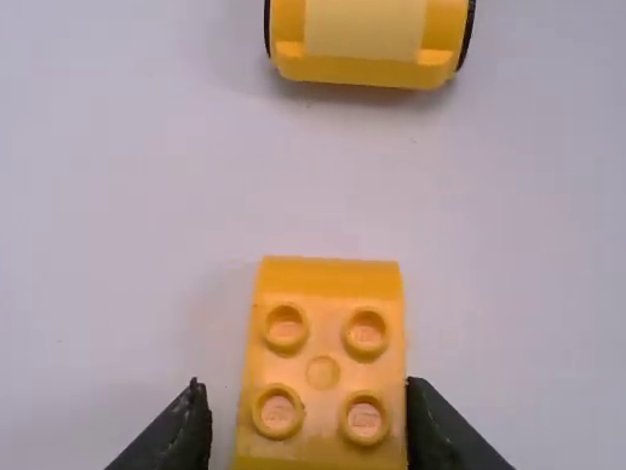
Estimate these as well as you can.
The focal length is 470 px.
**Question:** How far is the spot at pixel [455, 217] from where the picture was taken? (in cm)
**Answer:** 13.2 cm.

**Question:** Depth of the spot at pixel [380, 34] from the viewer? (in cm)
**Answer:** 12.5 cm.

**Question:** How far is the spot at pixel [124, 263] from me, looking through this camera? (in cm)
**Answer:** 12.7 cm.

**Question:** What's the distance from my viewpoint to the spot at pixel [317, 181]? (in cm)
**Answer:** 13.9 cm.

